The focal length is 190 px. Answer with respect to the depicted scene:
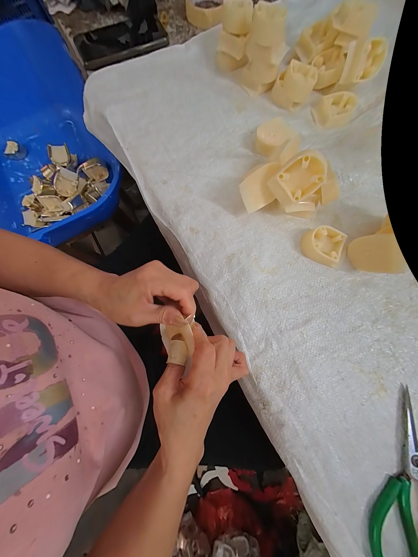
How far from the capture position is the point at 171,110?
32.5 centimetres

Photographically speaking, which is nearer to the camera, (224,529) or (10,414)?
(10,414)

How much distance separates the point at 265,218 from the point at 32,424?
34.1 cm

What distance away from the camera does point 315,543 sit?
55.4 cm

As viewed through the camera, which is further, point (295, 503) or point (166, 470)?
point (295, 503)

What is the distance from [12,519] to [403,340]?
0.42m

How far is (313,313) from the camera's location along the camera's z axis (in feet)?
0.85

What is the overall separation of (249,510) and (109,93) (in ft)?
4.44

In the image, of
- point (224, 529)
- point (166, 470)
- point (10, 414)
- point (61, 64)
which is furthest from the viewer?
point (224, 529)

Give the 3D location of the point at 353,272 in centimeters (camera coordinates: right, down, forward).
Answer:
(20.8, -0.8, 27.1)

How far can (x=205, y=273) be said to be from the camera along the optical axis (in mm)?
273

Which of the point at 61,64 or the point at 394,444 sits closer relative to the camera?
the point at 394,444

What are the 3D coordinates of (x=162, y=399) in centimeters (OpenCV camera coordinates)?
(-4.4, 11.3, 17.7)

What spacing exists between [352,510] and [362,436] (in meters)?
0.07

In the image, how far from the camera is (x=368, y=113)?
1.051 ft

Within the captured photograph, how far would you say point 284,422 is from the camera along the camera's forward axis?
0.757 feet

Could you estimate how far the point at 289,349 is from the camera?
24.9cm

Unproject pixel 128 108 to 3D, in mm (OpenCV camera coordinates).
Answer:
(-139, -293, 325)

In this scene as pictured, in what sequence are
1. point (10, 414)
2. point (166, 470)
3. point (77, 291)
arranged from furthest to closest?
point (77, 291)
point (166, 470)
point (10, 414)

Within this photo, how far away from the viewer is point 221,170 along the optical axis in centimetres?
30.1

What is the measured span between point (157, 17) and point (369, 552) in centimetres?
87.7

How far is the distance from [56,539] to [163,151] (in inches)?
17.61

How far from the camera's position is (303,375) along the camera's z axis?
0.24 m
